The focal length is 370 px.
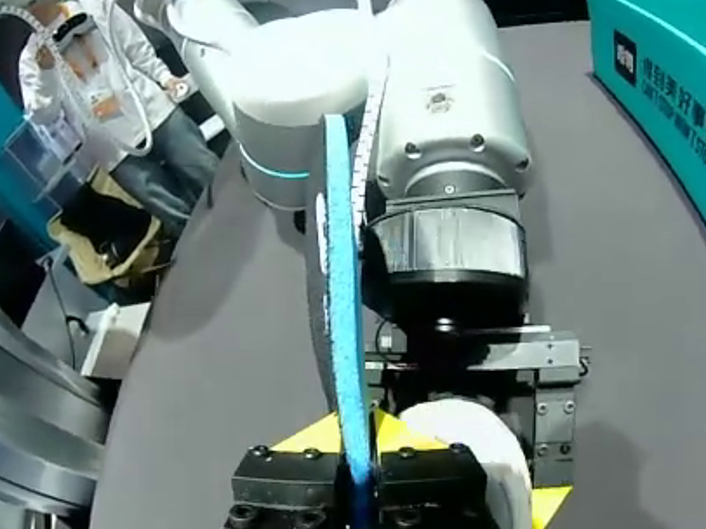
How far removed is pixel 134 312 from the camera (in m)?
0.825

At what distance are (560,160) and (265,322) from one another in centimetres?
33.3

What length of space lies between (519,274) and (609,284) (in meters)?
0.174

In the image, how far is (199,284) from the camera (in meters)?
0.409

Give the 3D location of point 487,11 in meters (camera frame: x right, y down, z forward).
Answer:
(0.110, -0.210, 0.237)

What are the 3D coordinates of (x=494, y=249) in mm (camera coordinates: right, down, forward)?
(49, -5, 122)

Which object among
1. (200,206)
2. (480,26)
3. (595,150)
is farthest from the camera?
(200,206)

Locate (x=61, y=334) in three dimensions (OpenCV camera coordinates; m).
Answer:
(-0.833, 0.190, 0.797)

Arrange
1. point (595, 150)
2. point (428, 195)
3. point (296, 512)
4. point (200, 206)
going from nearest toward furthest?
point (296, 512)
point (428, 195)
point (595, 150)
point (200, 206)

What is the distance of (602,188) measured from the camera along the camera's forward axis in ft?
0.926

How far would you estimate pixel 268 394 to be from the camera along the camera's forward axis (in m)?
0.284

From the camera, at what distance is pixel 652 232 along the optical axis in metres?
0.235

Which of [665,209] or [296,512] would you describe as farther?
[665,209]

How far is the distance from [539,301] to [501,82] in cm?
15.6

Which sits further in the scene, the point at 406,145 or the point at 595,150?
the point at 595,150

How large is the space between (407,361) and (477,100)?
14.7cm

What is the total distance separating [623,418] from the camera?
0.172 m

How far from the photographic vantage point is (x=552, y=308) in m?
0.240

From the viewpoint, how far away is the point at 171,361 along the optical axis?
1.145 ft

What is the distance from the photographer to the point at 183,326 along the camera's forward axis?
1.230ft

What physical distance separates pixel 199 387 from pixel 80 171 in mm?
2013

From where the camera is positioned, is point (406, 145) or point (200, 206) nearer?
point (406, 145)

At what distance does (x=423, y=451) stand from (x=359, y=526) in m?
0.031
